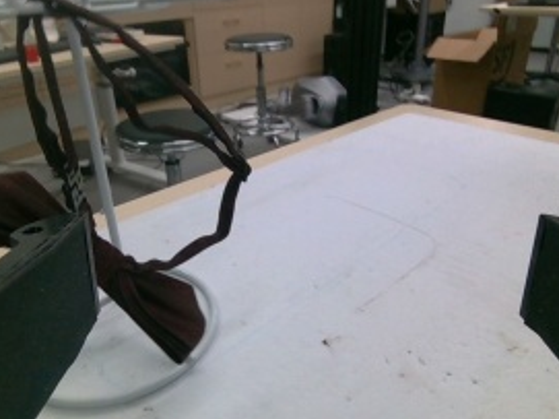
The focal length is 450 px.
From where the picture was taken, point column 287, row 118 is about 253.2 centimeters away.
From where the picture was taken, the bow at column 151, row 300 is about 24.4 centimeters away.
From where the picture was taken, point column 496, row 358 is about 27.7 centimeters away.
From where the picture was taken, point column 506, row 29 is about 224.9 centimeters away.
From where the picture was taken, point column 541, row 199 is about 46.2 centimeters away.
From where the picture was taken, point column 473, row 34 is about 251.5 centimeters away.
